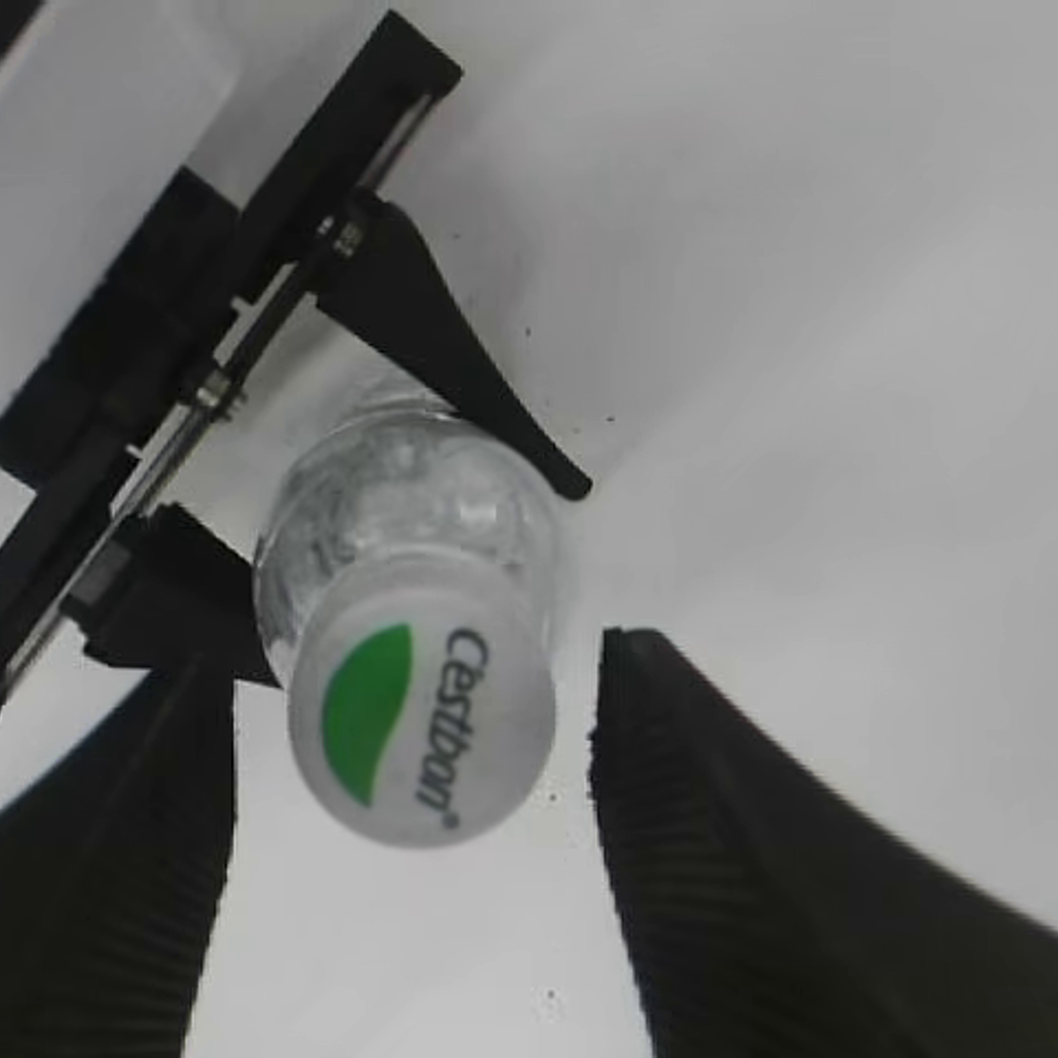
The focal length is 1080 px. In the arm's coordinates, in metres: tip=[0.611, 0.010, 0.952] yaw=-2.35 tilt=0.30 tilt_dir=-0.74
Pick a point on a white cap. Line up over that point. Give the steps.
White cap: pixel (422, 697)
Spot straight below the gripper: (420, 715)
Gap right in the image ≈ 0.000 m
Gap up in the image ≈ 0.003 m
Image right, in the arm's axes = (cos(yaw), sin(yaw)) = (cos(-2.35), sin(-2.35)) = (-0.703, -0.711)
Image up, in the arm's axes = (-sin(yaw), cos(yaw)) = (0.711, -0.703)
Move = gap right × image right + gap up × image up = 0.000 × (-0.703, -0.711) + 0.003 × (0.711, -0.703) = (0.002, -0.002) m
Goal = tip + move = (0.611, 0.010) + (0.002, -0.002) = (0.613, 0.008) m
Length of the move = √(0.002² + (-0.002)²) = 0.003 m
Lined up before the move (within 0.02 m)? 0.003 < 0.02, so yes
